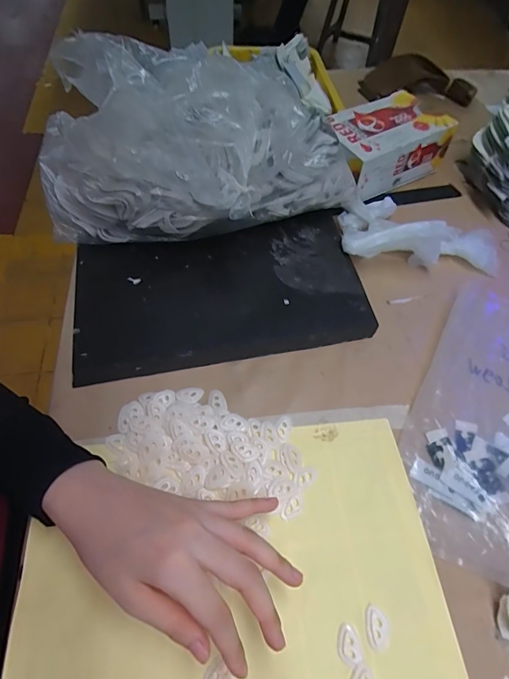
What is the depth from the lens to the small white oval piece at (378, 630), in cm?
27.8
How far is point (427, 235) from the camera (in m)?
0.436
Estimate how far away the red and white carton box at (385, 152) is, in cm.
52.9
